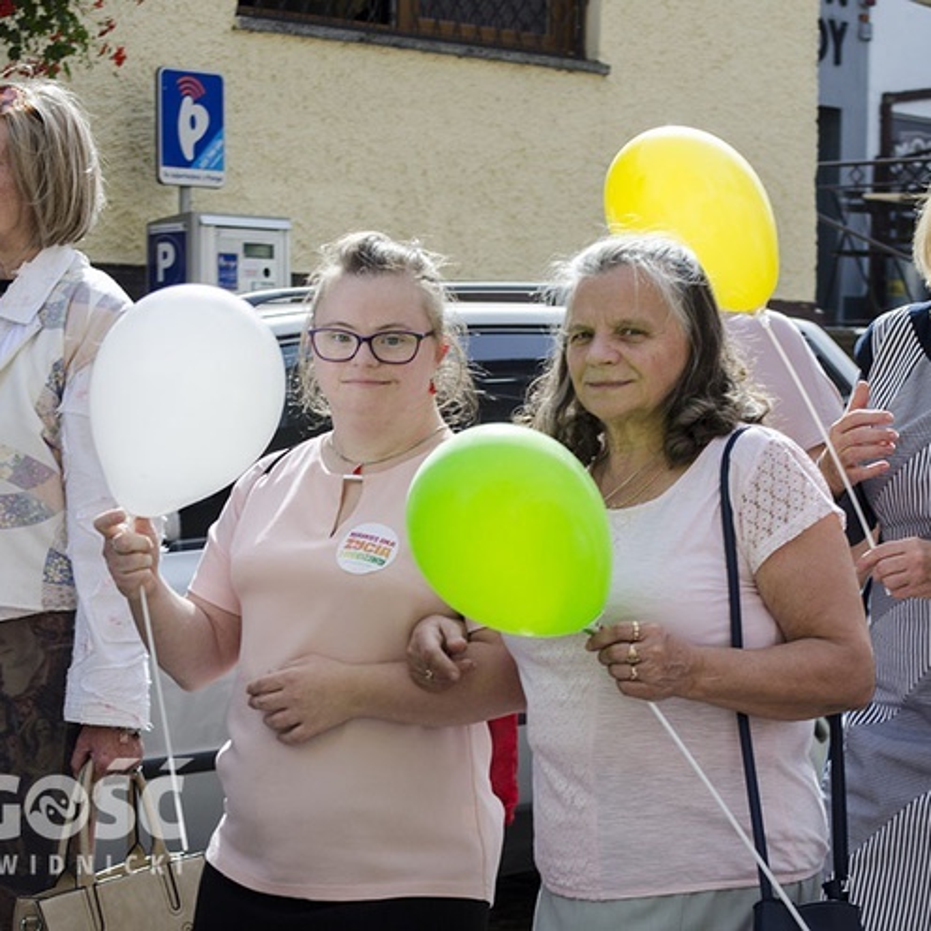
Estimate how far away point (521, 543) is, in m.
2.453
